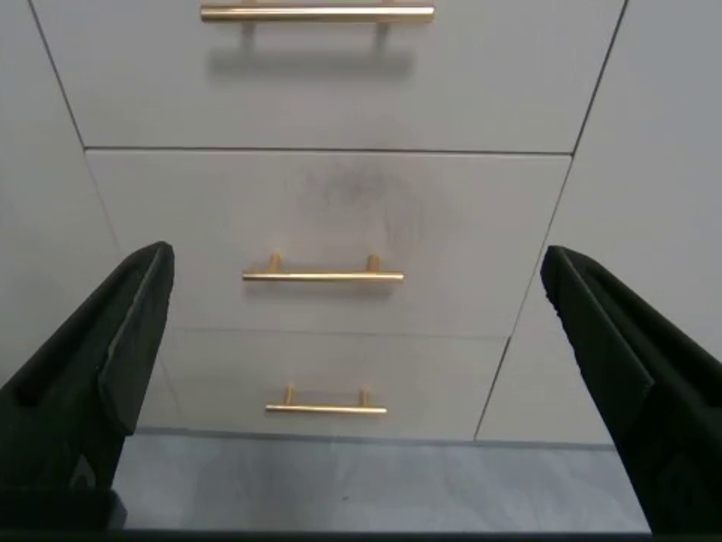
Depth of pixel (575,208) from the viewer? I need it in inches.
19.5

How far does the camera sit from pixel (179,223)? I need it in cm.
47.8

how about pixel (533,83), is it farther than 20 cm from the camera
Yes

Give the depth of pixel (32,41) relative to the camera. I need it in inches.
13.7

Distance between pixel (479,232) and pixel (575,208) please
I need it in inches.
3.7

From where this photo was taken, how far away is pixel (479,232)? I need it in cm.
50.7

